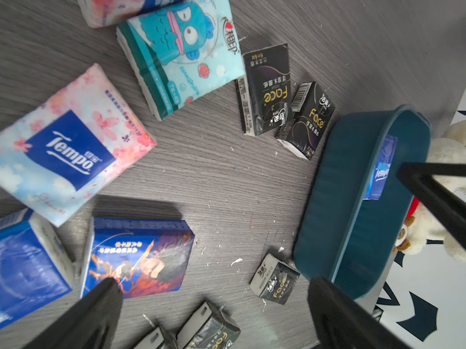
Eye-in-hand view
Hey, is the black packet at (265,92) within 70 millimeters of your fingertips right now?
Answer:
No.
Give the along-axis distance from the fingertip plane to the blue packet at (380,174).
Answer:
~143 millimeters.
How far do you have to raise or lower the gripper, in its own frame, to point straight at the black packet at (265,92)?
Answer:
Up by 69 millimeters.
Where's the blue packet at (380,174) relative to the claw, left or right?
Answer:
Right.
